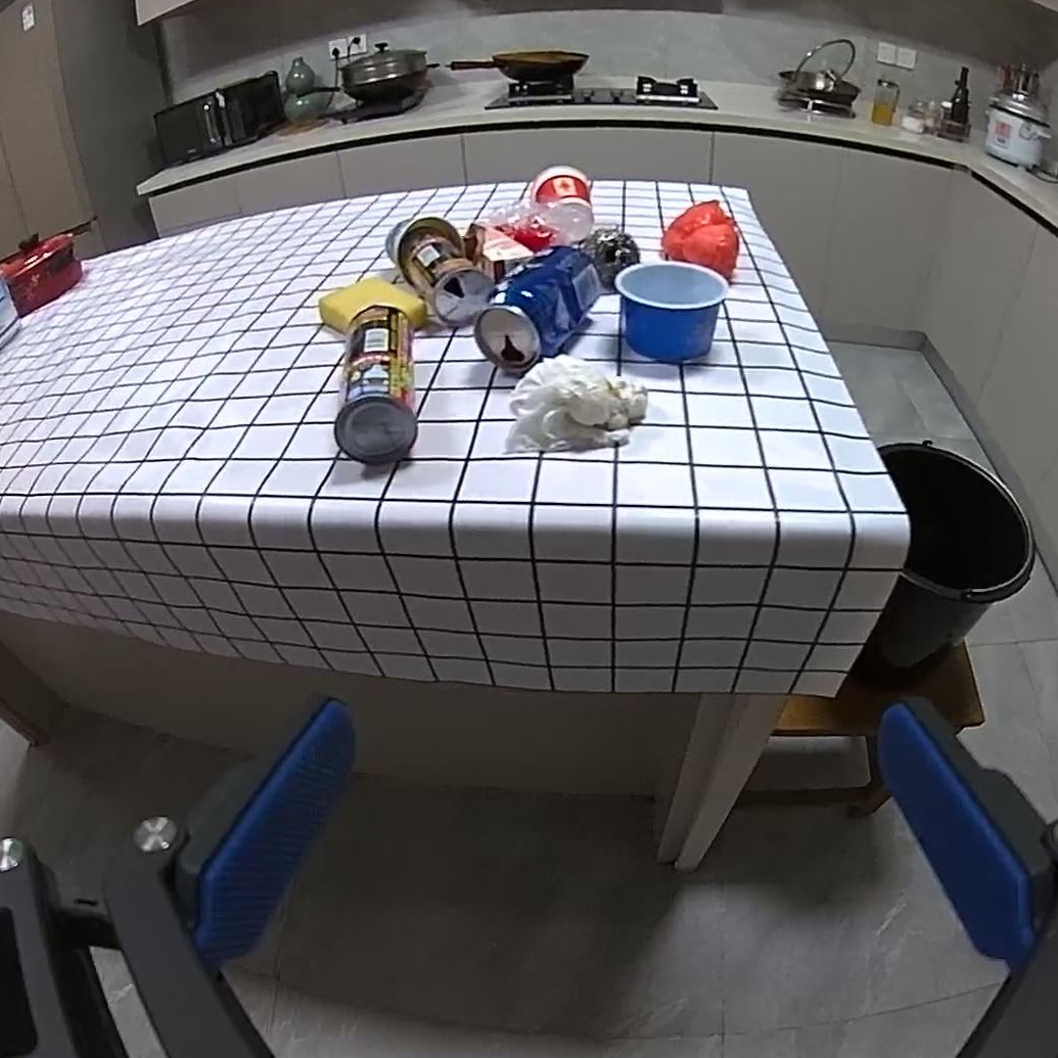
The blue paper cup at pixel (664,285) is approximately 7.0 centimeters in width.
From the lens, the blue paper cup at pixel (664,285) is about 46.6 centimeters away.
